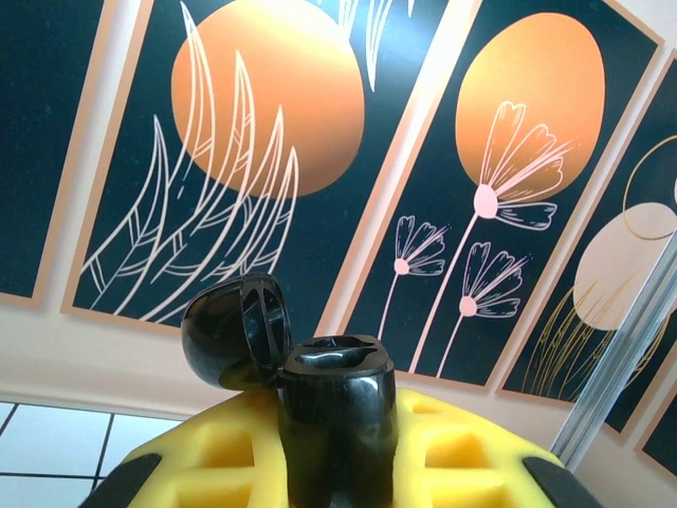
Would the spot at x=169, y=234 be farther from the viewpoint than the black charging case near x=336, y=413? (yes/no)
Yes
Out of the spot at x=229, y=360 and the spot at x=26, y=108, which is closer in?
It looks like the spot at x=229, y=360 is nearer.
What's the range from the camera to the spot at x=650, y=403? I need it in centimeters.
I'd estimate 76.4 cm.
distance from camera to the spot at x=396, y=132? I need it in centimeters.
About 54.7 cm.
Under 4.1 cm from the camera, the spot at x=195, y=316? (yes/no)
No
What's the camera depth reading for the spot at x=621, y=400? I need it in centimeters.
Close to 80.8 cm.
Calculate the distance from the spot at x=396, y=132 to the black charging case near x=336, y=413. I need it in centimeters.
Just about 52.3 cm.
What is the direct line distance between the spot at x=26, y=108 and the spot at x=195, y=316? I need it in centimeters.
approx 48.0 cm
